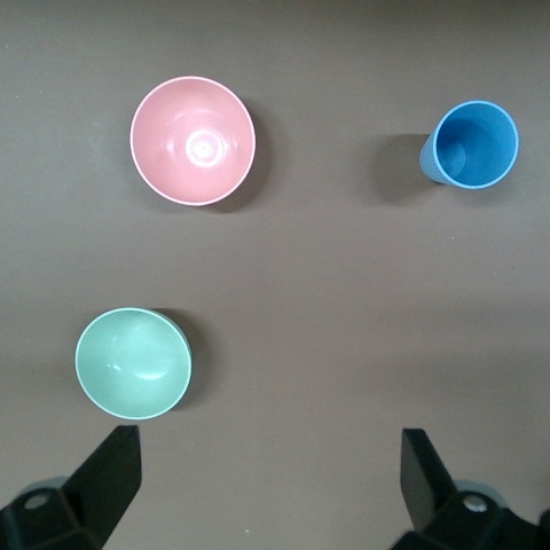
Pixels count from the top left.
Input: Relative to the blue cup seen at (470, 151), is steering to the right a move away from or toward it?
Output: Toward.
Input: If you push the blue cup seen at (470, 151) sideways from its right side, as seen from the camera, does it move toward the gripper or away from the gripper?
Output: Toward the gripper.
